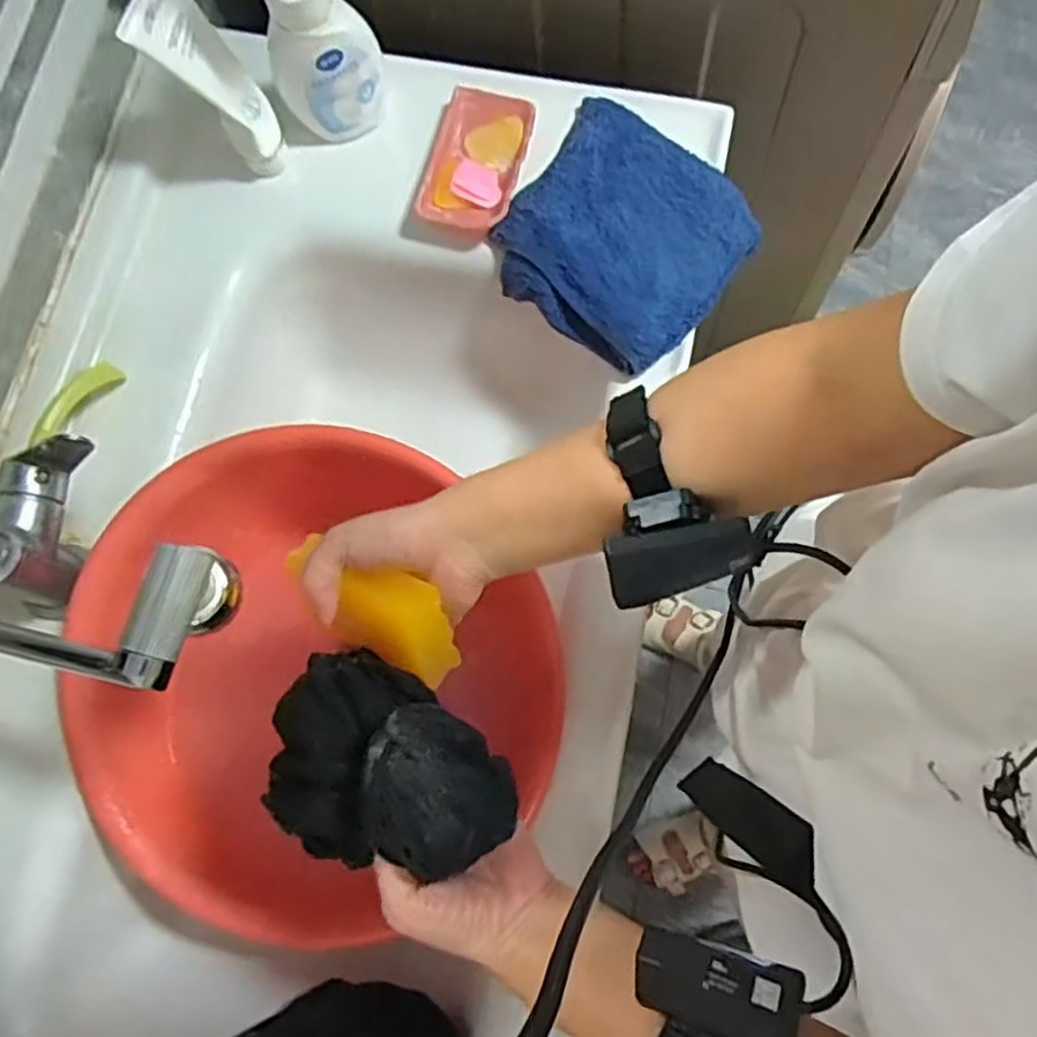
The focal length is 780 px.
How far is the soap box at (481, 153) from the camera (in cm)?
65.9
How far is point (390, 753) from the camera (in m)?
0.376
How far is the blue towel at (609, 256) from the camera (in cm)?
64.0
